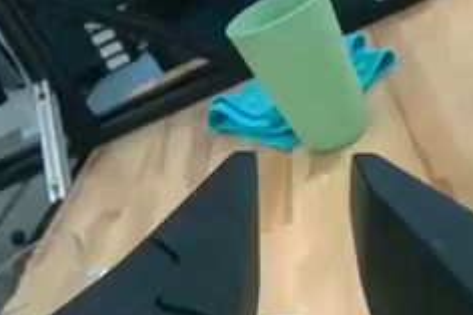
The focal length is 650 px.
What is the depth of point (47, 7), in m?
0.779
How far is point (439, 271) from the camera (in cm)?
7.2
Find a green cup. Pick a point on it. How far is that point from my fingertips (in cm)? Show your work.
Where the fingertips would meet: pixel (322, 181), depth ≈ 10.9 cm
Green cup: pixel (285, 33), depth ≈ 47.9 cm
Forward = object depth - fingertip depth = 47.9 - 10.9 = 37.0 cm
Right of the fingertips ≈ 0.9 cm
Down from the fingertips ≈ -4.5 cm
Straight-line distance = sqrt(forward^2 + right^2 + down^2) = sqrt(37.0^2 + 0.9^2 + (-4.5)^2) = 37.3 cm
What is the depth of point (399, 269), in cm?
8.4
